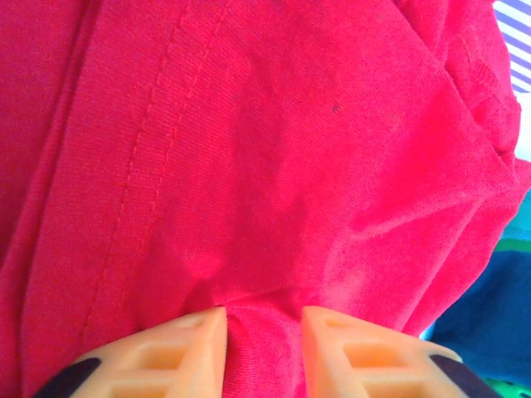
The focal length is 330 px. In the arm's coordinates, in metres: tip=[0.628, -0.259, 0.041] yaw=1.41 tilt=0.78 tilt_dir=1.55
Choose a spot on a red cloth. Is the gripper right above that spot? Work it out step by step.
Red cloth: at (249, 166)
Spot straight below the gripper: (255, 317)
Gap right in the picture ≈ 0.003 m
Gap up in the picture ≈ 0.044 m
Picture right, in the arm's axes = (cos(yaw), sin(yaw)) = (cos(1.41), sin(1.41)) = (0.160, 0.987)
Picture up, in the arm's axes = (-sin(yaw), cos(yaw)) = (-0.987, 0.160)
Move = gap right × picture right + gap up × picture up = 0.003 × (0.160, 0.987) + 0.044 × (-0.987, 0.160) = (-0.043, 0.010) m
Target = tip + move = (0.628, -0.259) + (-0.043, 0.010) = (0.585, -0.249) m
Distance to move = √((-0.043)² + 0.010²) = 0.044 m
Lined up (within 0.02 m)? 0.044 ≥ 0.02, so no
